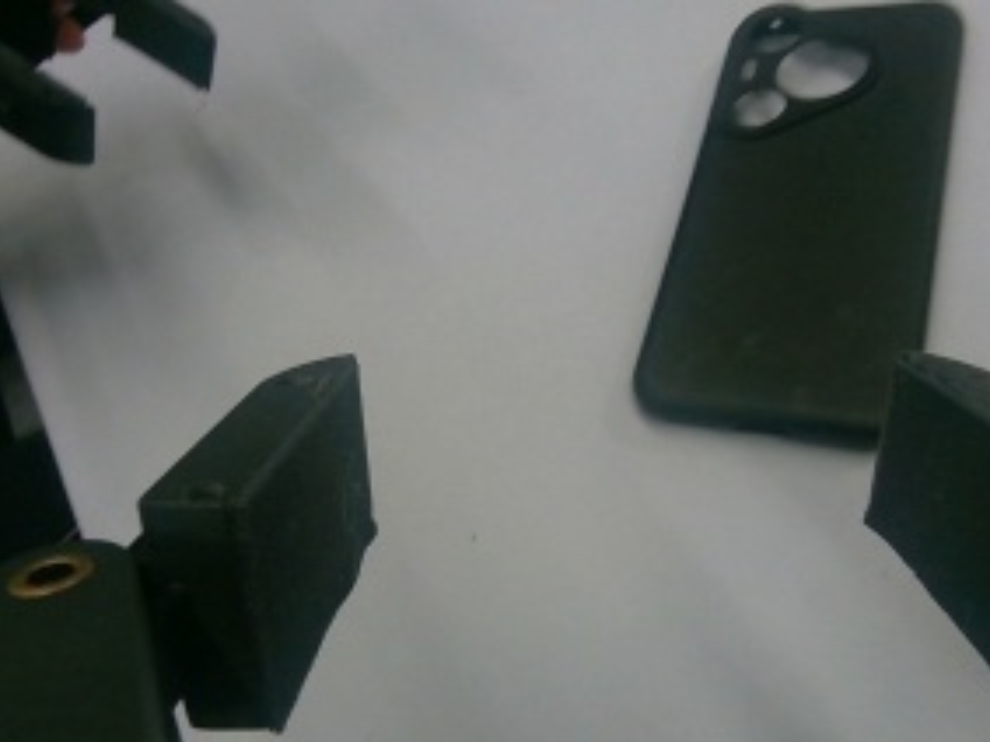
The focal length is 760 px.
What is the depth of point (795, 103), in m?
0.249
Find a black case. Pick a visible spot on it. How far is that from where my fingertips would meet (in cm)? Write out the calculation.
Where the fingertips would meet: pixel (629, 464), depth ≈ 11.2 cm
Black case: pixel (795, 295), depth ≈ 21.8 cm
Ahead = object depth - fingertip depth = 21.8 - 11.2 = 10.6 cm
Right of the fingertips ≈ 5.6 cm
Down from the fingertips ≈ -4.2 cm
Distance = √(ahead² + right² + down²) = √(10.6² + 5.6² + (-4.2)²) = 12.7 cm
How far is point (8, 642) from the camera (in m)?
0.060
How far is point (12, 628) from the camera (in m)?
0.061
